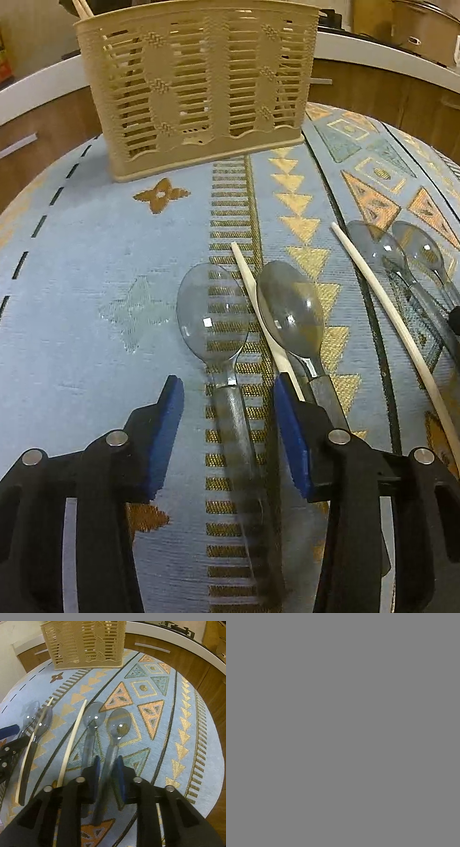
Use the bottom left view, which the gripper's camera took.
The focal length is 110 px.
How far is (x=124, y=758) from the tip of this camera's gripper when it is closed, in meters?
0.020

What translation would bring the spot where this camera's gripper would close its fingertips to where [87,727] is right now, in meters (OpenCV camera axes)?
(-0.033, -0.046, 0.020)

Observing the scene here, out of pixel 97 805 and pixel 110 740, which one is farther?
pixel 110 740

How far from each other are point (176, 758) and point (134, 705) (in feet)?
0.350

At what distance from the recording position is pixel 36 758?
0.412ft

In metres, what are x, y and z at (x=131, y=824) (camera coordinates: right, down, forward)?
(0.024, 0.111, 0.095)

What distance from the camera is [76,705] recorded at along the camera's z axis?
166 mm

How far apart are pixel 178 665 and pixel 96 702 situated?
43.5 cm

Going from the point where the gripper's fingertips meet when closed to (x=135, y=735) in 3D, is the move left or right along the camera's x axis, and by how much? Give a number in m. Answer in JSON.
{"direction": "right", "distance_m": 0.034}

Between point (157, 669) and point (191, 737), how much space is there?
199 millimetres

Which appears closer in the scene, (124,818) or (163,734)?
(124,818)

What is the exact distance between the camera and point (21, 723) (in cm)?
15.0

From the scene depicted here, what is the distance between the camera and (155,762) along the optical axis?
130 millimetres

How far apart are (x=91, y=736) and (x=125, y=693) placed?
0.323 ft

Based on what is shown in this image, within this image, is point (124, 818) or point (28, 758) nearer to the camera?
point (124, 818)

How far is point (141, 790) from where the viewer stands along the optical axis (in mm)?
63

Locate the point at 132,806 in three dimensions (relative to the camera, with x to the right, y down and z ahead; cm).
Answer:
(2.4, 8.8, 10.6)

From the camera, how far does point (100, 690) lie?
7.17 inches

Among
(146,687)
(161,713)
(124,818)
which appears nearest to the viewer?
(124,818)

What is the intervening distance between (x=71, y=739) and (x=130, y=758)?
0.272ft

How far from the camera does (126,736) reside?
0.145 metres

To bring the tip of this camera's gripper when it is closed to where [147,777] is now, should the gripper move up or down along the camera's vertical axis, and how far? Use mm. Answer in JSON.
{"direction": "down", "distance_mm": 18}

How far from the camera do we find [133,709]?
16.5cm

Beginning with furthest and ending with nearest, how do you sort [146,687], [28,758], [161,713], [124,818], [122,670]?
[122,670] > [146,687] > [161,713] > [28,758] > [124,818]

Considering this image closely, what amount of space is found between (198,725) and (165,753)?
0.351 ft

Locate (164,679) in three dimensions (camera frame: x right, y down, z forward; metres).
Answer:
(0.124, -0.129, 0.209)

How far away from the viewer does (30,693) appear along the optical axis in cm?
18.4
